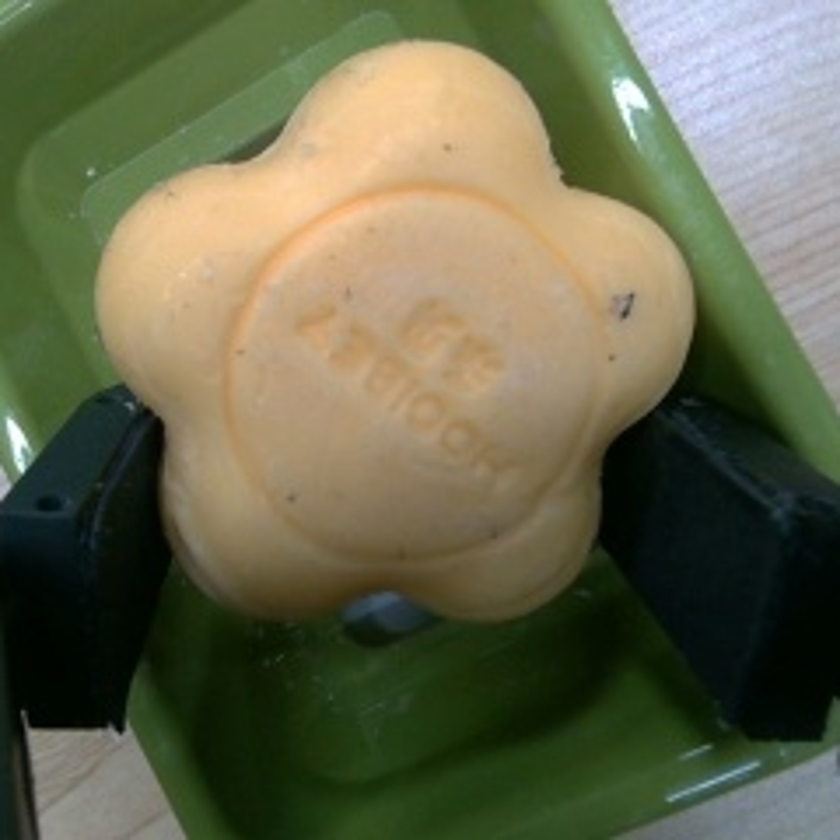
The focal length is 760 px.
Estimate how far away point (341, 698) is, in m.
0.120
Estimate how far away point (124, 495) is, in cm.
7.2
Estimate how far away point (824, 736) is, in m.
0.068
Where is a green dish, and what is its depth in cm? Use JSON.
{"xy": [530, 726], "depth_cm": 10.4}
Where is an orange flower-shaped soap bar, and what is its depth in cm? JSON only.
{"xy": [393, 316], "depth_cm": 6.4}
